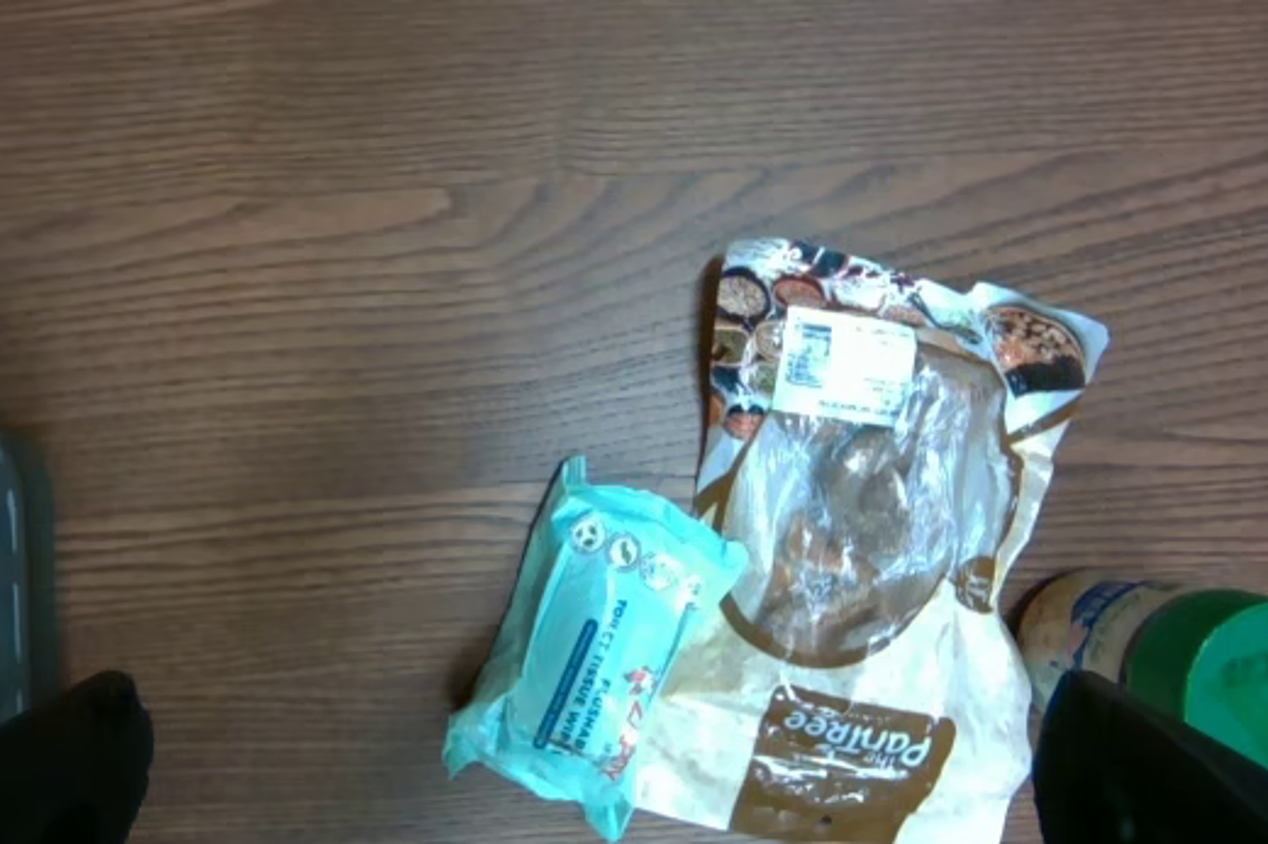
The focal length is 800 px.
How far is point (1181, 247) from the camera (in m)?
0.33
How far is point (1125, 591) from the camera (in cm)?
29.6
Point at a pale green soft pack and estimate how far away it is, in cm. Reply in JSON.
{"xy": [627, 574], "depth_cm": 29.2}
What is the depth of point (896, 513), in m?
0.30
